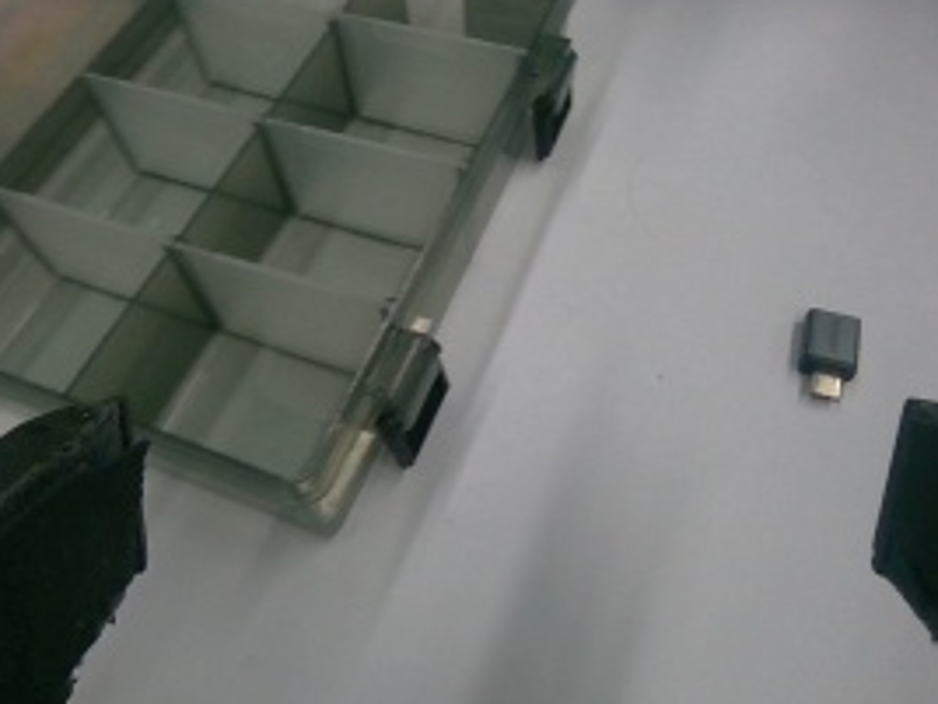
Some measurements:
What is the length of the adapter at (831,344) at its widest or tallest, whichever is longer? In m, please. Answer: around 0.025 m
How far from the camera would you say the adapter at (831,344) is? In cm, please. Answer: around 21.1 cm
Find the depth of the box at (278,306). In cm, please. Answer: around 20.4 cm
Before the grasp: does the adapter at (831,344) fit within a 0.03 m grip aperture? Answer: yep
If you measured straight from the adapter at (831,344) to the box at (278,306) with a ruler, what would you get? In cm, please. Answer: around 15.3 cm
